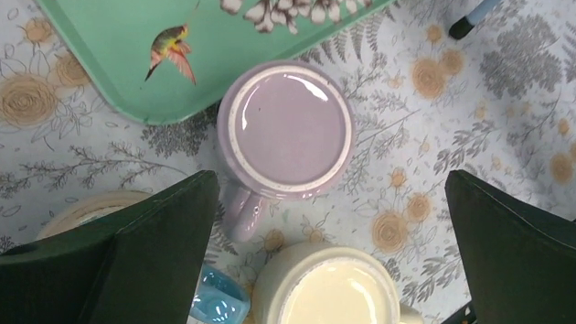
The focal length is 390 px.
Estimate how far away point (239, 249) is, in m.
0.33
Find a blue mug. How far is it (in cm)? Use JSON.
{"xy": [220, 305], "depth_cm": 23.8}
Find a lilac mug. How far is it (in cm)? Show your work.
Location: (285, 122)
Edges: (220, 153), (353, 145)
Span in pixels = √((353 − 220)² + (153 − 145)²) = 133 px
Actual span ≈ 9.6 cm
Depth = focal length × actual span / span in pixels = 390 × 9.6 / 133 = 28.2 cm
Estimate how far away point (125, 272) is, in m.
0.08
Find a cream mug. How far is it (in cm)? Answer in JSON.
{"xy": [325, 297], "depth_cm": 27.1}
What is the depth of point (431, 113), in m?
0.43
